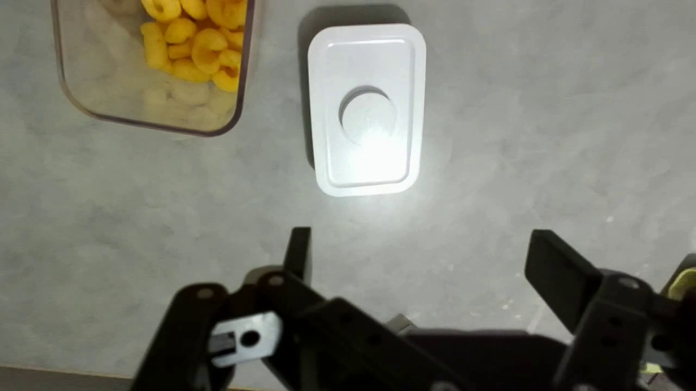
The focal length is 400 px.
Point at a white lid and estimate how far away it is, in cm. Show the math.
Position in the image: (366, 61)
Edge pixels: (365, 25), (374, 194)
Size in pixels = sqrt((374 - 365)^2 + (194 - 25)^2) = 169 px
Real size: about 17.0 cm
Depth = focal length * real size / size in pixels = 400 * 17.0 / 169 = 40.2 cm
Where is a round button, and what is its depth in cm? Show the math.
Position in the image: (368, 115)
Edge pixels: (342, 126), (394, 108)
Size in pixels = sqrt((394 - 342)^2 + (126 - 108)^2) = 55 px
Real size: about 5.5 cm
Depth = focal length * real size / size in pixels = 400 * 5.5 / 55 = 40.0 cm
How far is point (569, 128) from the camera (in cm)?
43.4
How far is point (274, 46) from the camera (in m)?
0.367
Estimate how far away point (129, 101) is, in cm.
37.6
